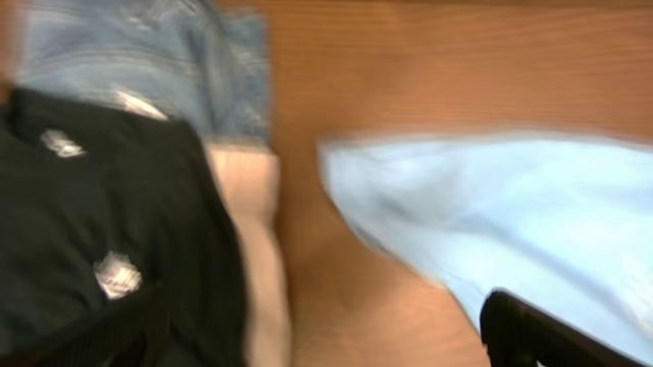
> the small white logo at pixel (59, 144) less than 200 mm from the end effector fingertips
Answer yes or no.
No.
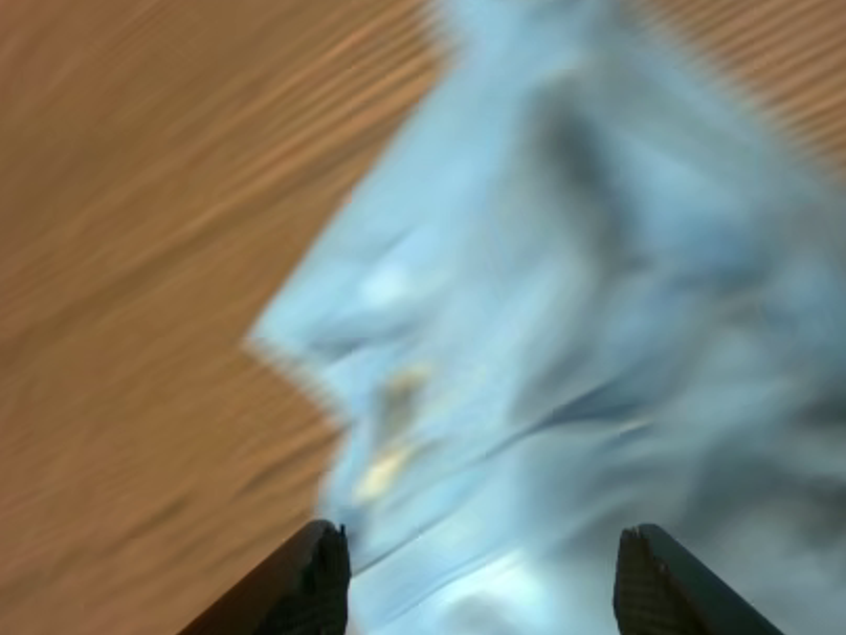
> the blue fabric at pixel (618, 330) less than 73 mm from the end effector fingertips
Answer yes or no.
No.
